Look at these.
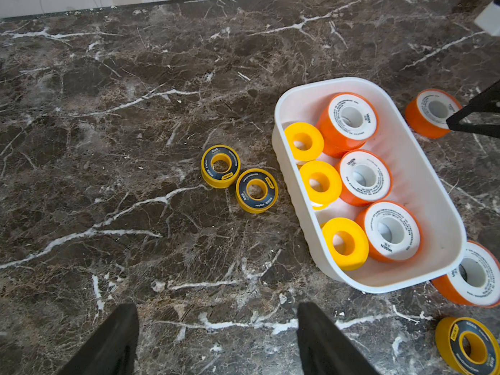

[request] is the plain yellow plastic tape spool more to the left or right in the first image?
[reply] right
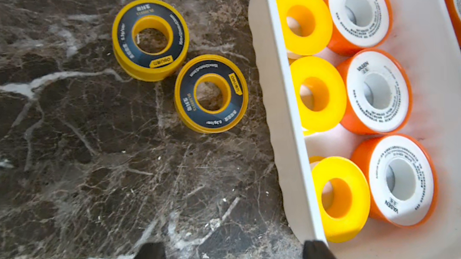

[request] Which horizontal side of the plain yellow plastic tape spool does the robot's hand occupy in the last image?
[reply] left
